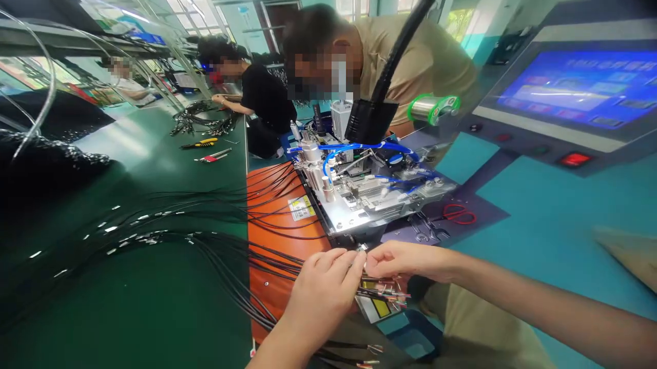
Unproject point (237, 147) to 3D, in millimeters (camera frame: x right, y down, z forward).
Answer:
(-411, -225, 717)

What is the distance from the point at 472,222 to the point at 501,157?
24.6 centimetres

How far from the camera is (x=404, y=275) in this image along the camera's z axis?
23.5 centimetres

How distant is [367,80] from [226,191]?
0.658 meters

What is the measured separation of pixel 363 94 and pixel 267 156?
61.22 inches

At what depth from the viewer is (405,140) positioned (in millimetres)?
399

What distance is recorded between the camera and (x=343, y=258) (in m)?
0.221

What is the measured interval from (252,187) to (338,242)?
315 millimetres

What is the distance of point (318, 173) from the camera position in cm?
27.1

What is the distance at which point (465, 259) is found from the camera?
7.48 inches

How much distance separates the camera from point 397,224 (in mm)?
455

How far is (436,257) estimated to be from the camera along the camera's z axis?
0.652 feet

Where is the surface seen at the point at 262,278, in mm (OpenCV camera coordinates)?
(-116, 206, 275)

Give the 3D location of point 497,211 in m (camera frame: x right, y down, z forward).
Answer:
(0.478, 0.098, 0.466)

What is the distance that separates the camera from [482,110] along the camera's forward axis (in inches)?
12.59

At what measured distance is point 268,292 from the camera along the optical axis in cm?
25.8

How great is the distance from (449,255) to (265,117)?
1562 millimetres
